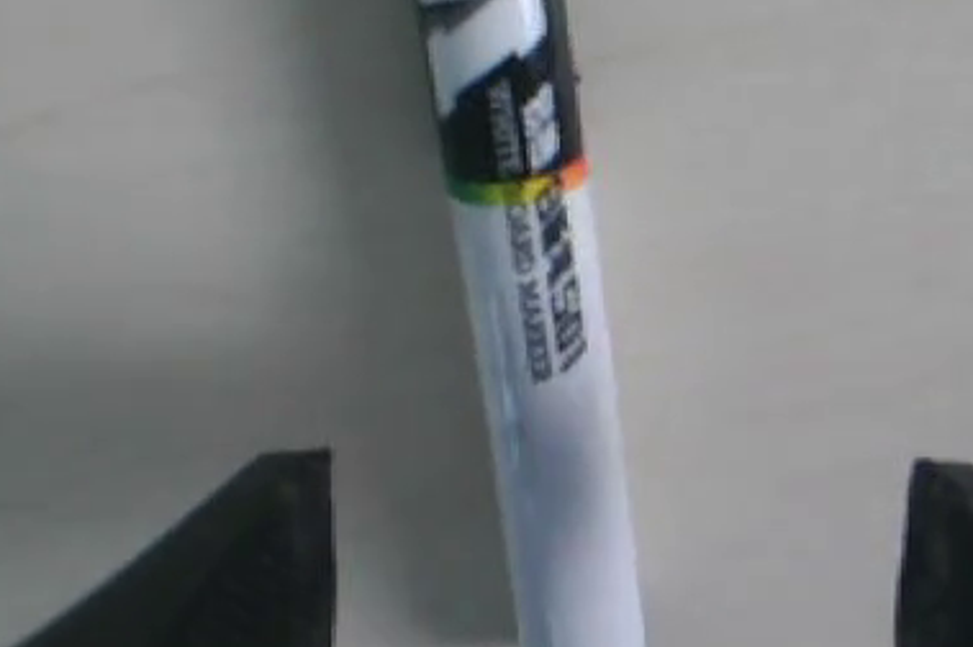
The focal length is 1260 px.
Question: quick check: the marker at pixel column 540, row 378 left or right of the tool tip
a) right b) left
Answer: b) left

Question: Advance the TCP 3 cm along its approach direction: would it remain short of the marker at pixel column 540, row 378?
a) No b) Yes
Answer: a) No

